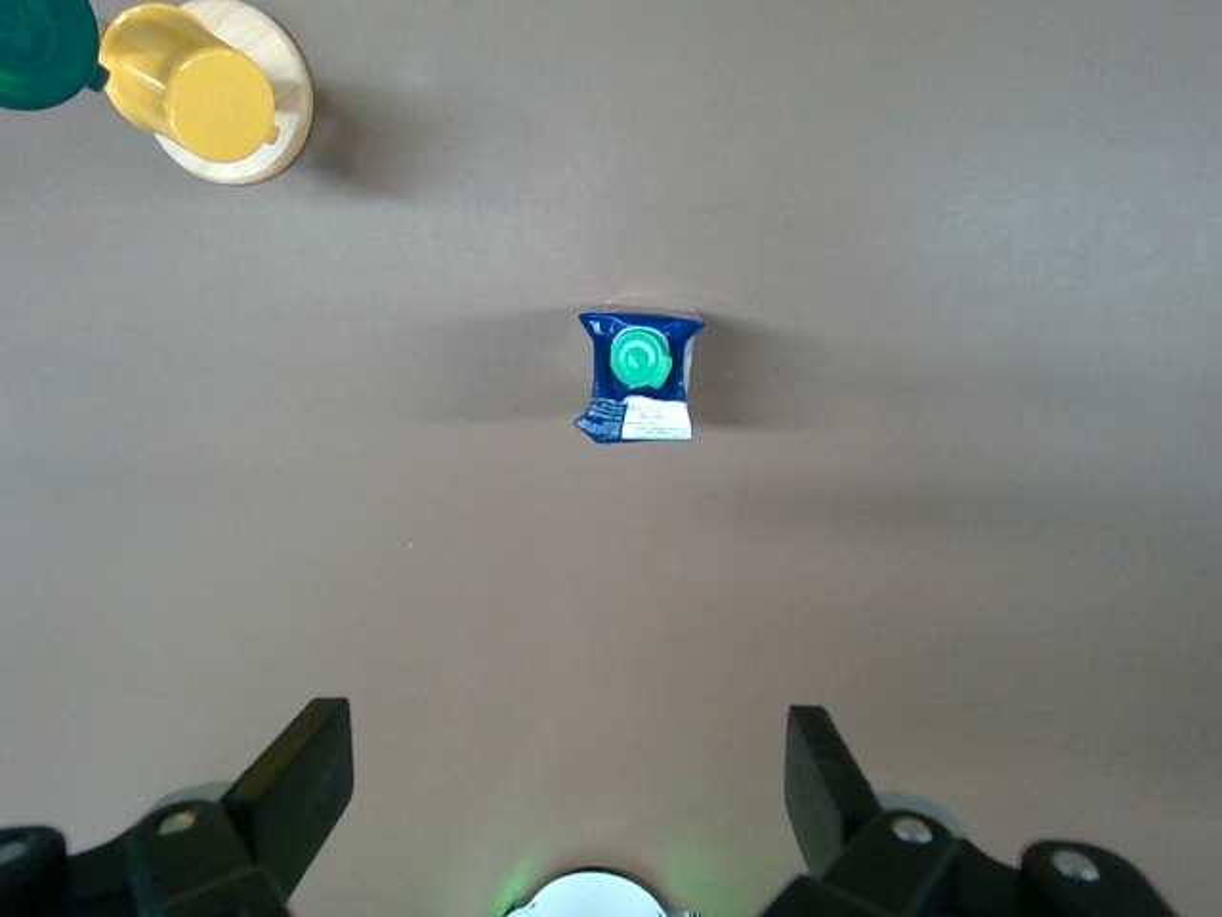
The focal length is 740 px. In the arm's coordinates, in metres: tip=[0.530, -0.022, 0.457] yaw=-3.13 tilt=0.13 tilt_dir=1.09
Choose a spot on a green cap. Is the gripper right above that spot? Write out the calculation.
Green cap: at (642, 362)
Spot straight below the gripper: (638, 429)
Error right in the picture ≈ 0.010 m
Error up in the picture ≈ 0.068 m
Picture right, in the arm's axes = (cos(yaw), sin(yaw)) = (cos(-3.13), sin(-3.13)) = (-1.000, -0.012)
Picture up, in the arm's axes = (-sin(yaw), cos(yaw)) = (0.012, -1.000)
Move = error right × picture right + error up × picture up = 0.010 × (-1.000, -0.012) + 0.068 × (0.012, -1.000) = (-0.009, -0.068) m
New position = tip + move = (0.530, -0.022) + (-0.009, -0.068) = (0.521, -0.090) m
Distance to move = √((-0.009)² + (-0.068)²) = 0.069 m
Lined up (within 0.02 m)? 0.069 ≥ 0.02, so no
